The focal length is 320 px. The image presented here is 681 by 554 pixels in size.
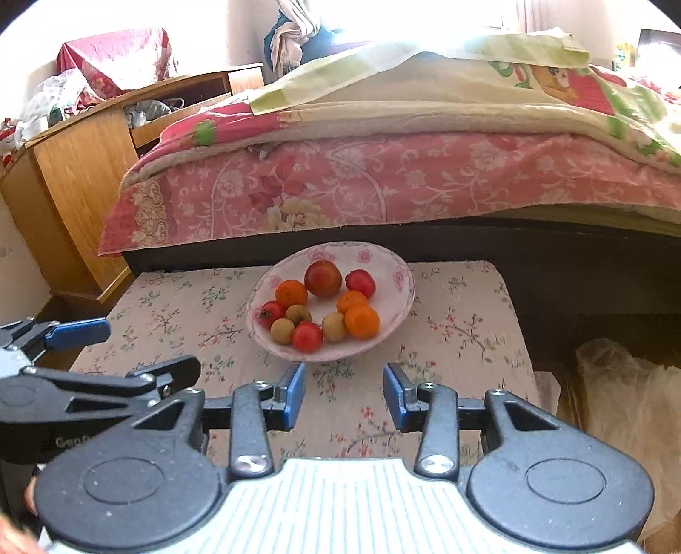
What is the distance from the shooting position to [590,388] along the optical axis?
428mm

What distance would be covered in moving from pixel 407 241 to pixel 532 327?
25.0 cm

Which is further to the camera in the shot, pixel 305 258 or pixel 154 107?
pixel 154 107

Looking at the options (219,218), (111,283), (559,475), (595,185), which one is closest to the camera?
(559,475)

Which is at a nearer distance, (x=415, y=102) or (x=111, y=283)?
(x=415, y=102)

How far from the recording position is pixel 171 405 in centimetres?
7.7

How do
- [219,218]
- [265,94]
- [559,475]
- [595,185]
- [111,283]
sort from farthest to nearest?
[111,283] → [219,218] → [265,94] → [595,185] → [559,475]

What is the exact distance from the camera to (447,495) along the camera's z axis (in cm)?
4.8

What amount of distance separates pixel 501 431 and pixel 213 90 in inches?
61.36

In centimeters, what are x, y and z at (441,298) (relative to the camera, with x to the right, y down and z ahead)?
(10.9, 0.3, 34.0)

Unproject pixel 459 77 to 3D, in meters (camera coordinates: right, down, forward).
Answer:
(0.161, -0.302, 0.343)

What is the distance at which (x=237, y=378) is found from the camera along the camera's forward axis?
30.8 cm

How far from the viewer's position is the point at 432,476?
5.5cm

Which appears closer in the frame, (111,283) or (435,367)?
(435,367)

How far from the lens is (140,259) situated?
490mm

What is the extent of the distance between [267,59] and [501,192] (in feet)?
9.02

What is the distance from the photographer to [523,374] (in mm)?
249

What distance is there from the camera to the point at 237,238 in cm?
43.0

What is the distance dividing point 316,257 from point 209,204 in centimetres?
17.9

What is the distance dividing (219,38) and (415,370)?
8.686 feet

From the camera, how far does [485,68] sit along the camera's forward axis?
0.35m

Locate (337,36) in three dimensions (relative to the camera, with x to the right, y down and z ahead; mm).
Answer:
(-46, -2115, 1951)

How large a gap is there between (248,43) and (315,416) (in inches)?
117.57
